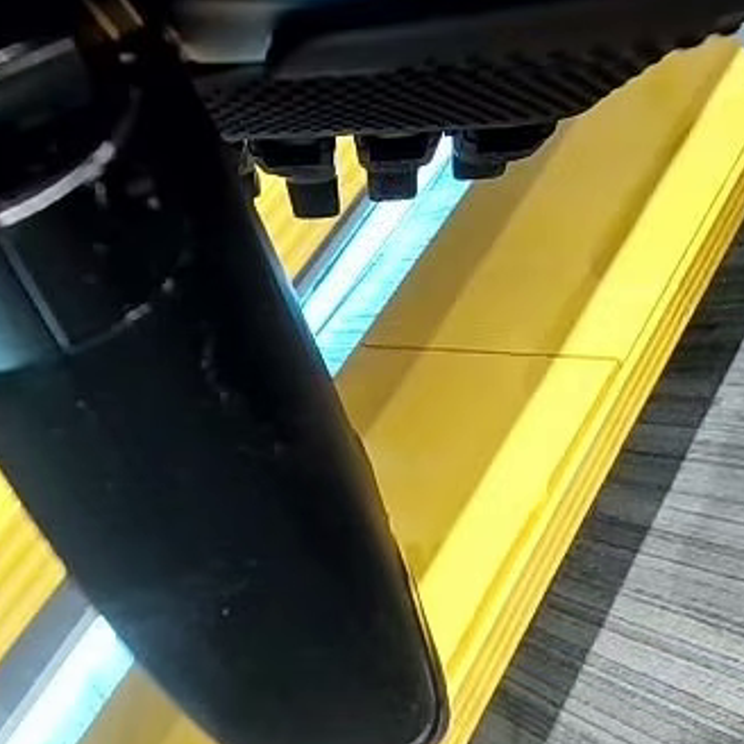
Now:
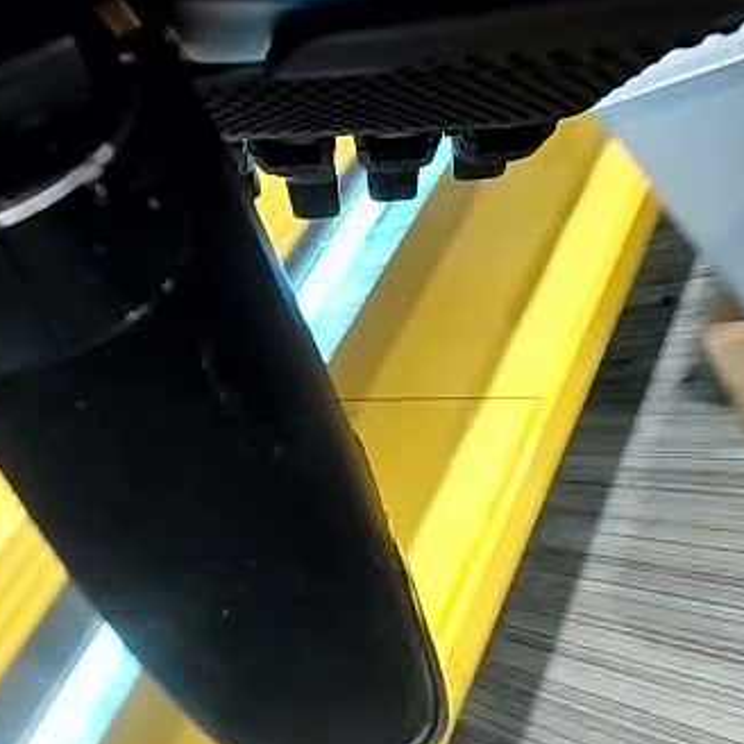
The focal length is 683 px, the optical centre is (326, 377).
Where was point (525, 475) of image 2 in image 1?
[594, 441]
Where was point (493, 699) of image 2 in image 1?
[537, 669]
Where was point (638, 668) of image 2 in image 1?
[693, 650]
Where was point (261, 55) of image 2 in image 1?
on the gripper
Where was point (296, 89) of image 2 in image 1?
on the gripper
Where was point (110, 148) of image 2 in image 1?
on the gripper
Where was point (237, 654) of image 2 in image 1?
on the gripper
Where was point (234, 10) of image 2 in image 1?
on the gripper
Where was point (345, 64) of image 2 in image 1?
on the gripper
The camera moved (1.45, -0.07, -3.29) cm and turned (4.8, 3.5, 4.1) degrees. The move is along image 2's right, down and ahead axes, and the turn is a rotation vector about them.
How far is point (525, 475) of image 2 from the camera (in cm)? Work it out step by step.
In image 1: (594, 441)
Lens distortion: small
Corrected for the turn = (594, 441) rotated by (-4.8, -3.5, -4.1) degrees = (555, 479)
Shift in x = 555 - 525 = 30 px
Pixels from centre = 555 - 326 = 229 px
Depth = (focal length × move right - pixels from centre × move ahead) / shift = (683 × 1.45 - 229 × (-3.29)) / 30 = (990.35 - (-753.41)) / 30 = 1743.76 / 30 = 58.1 cm
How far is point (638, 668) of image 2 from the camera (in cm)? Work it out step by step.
In image 1: (693, 650)
Lens distortion: small
Corrected for the turn = (693, 650) rotated by (-4.8, -3.5, -4.1) degrees = (673, 683)
Shift in x = 673 - 638 = 35 px
Pixels from centre = 673 - 326 = 347 px
Depth = (focal length × move right - pixels from centre × move ahead) / shift = (683 × 1.45 - 347 × (-3.29)) / 35 = (990.35 - (-1141.63)) / 35 = 2131.98 / 35 = 60.9 cm
